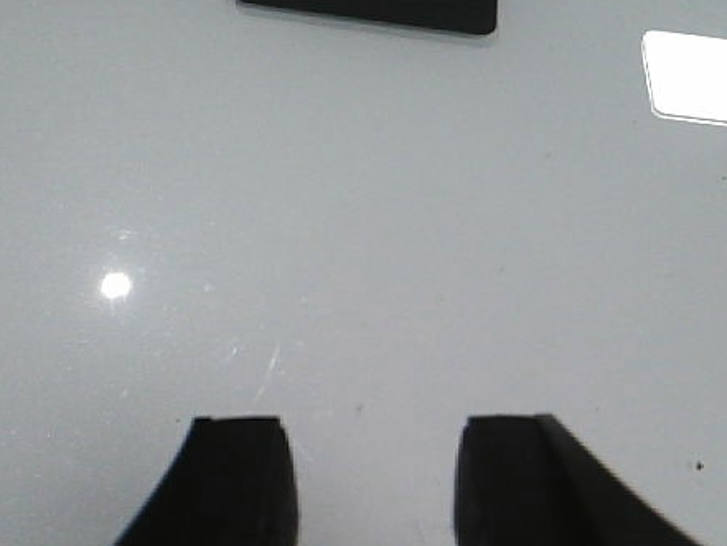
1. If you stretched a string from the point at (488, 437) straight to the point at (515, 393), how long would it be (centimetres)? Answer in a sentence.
They're about 26.6 cm apart.
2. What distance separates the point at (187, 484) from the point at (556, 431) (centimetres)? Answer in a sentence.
The distance is about 4.8 cm.
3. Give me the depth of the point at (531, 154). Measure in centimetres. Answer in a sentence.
I'd estimate 44.7 cm.
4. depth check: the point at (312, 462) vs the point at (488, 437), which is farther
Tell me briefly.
The point at (312, 462), I'd say.
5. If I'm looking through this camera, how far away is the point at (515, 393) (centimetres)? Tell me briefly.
Looks like 36.8 cm.
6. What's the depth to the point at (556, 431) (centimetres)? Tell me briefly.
Estimated at 10.8 cm.
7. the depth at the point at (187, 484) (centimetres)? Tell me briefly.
Close to 9.5 cm.
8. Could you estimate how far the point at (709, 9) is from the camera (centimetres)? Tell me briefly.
Roughly 52.9 cm from the viewpoint.
